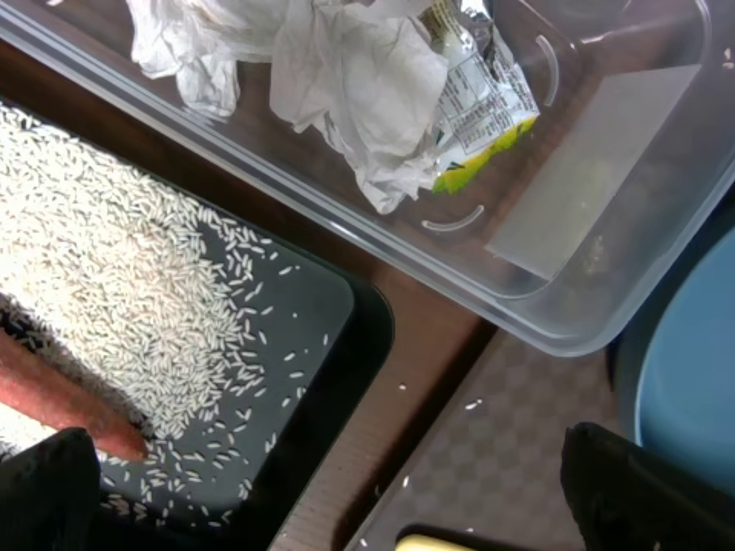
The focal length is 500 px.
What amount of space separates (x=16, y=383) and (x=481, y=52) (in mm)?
240

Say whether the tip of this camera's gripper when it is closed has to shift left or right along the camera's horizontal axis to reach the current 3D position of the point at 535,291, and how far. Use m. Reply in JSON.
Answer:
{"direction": "right", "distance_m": 0.067}

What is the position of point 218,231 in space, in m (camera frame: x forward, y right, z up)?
(0.221, -0.068, 0.020)

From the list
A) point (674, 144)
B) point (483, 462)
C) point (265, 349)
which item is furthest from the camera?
point (483, 462)

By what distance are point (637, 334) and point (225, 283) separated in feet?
0.686

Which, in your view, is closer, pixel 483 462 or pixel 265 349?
pixel 265 349

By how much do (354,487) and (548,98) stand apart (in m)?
0.221

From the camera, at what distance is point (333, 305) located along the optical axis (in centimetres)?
24.2

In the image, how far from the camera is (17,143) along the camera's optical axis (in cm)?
19.5

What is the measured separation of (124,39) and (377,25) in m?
0.104

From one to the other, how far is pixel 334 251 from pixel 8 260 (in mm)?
146

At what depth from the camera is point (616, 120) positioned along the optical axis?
0.683 feet

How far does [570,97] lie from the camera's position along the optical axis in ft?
0.782

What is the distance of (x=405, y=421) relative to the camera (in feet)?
0.881

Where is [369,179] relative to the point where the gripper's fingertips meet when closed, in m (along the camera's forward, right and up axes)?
(0.117, 0.010, 0.074)

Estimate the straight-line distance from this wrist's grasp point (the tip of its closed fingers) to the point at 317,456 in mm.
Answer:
156

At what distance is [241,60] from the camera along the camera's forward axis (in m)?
0.193

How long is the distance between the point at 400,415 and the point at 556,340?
0.425 ft

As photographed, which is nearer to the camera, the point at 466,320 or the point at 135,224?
the point at 135,224

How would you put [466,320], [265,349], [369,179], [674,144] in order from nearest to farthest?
[674,144] → [369,179] → [265,349] → [466,320]

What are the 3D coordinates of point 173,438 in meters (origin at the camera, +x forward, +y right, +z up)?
(0.241, -0.097, -0.082)

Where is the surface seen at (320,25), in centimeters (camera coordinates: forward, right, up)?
(17.1, -1.6, 8.7)

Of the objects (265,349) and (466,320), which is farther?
(466,320)

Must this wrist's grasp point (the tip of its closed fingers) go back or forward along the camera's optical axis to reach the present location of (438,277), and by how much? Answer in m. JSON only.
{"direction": "forward", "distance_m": 0.062}

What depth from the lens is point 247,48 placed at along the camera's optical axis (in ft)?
0.625

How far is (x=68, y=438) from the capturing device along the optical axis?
0.082 m

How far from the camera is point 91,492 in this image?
0.295ft
